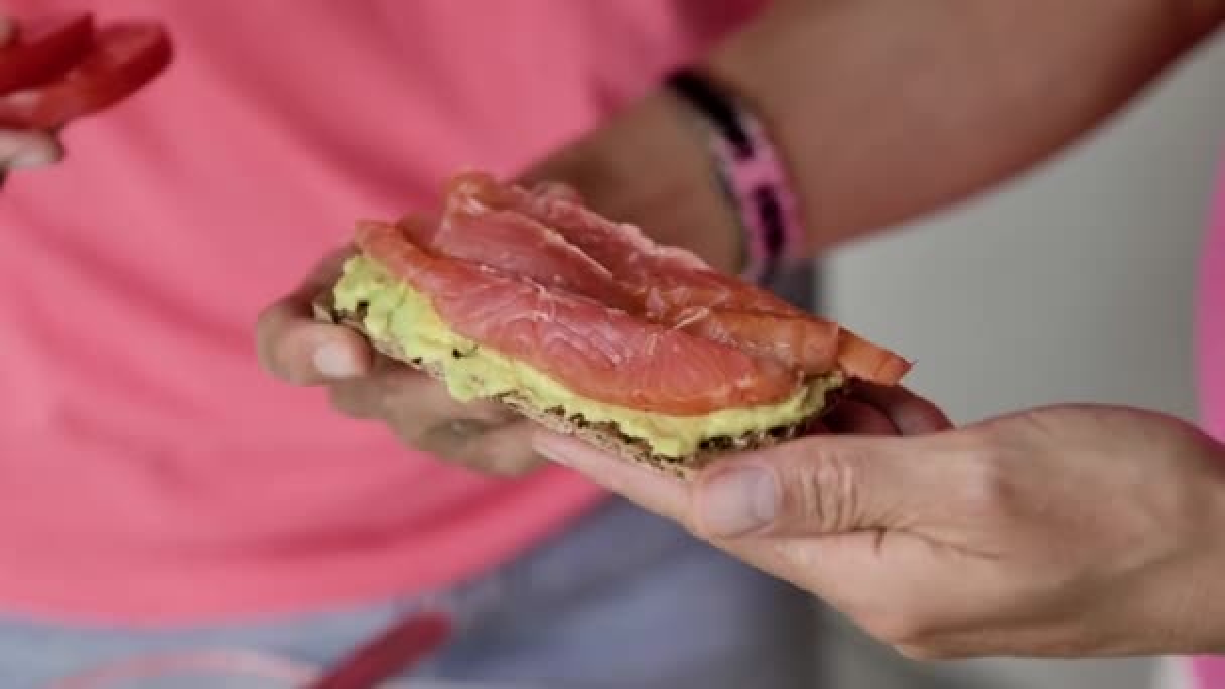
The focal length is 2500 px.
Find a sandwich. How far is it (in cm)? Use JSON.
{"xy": [595, 327], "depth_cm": 52.8}
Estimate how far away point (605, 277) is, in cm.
54.6
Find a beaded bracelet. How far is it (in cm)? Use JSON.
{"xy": [746, 174], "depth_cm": 69.2}
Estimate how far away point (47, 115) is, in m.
0.536
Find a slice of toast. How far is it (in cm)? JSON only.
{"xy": [597, 430], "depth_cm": 53.4}
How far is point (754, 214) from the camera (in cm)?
69.4
